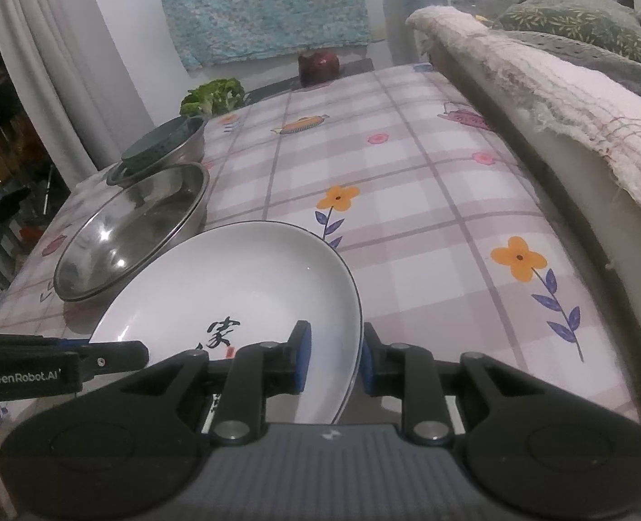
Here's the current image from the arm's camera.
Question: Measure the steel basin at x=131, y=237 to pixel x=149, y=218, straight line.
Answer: 3.0 centimeters.

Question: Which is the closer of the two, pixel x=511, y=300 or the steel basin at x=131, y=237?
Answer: Pixel x=511, y=300.

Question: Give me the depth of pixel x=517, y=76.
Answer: 26.9 centimeters.

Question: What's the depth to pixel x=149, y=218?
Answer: 35.3 centimeters.

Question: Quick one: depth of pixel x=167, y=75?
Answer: 177.1 centimeters.

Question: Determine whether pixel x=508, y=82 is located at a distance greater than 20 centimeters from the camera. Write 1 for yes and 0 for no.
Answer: 1

